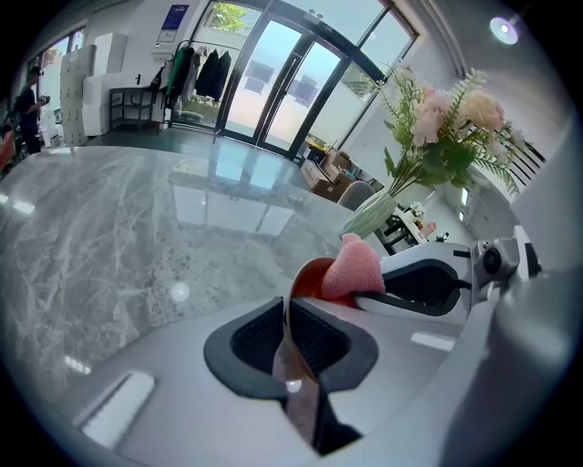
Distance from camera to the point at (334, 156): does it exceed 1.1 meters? Yes
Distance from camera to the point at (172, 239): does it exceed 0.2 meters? No
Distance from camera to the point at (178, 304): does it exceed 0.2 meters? No
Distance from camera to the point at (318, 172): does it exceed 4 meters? No
